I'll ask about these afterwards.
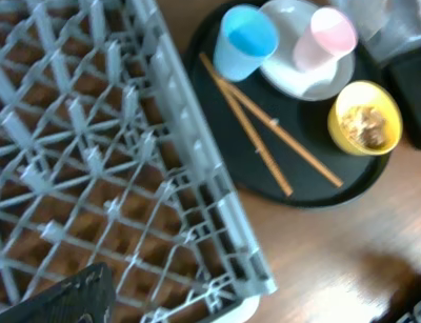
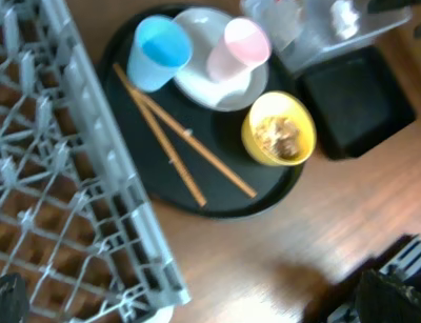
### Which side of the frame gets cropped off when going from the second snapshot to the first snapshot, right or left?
Right.

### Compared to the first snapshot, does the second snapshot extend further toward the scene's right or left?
Right.

